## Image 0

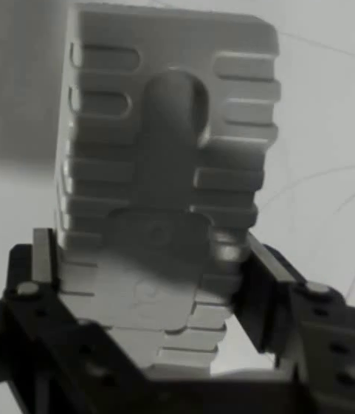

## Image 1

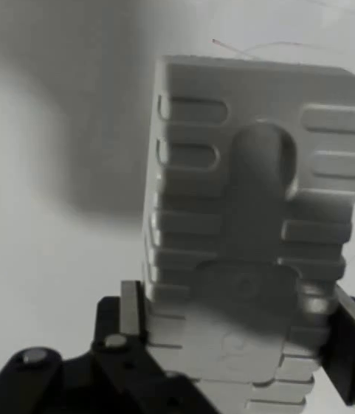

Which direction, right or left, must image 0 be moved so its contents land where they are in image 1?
Right.
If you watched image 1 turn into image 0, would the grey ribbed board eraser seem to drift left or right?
Left.
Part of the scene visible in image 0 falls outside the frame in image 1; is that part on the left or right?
Right.
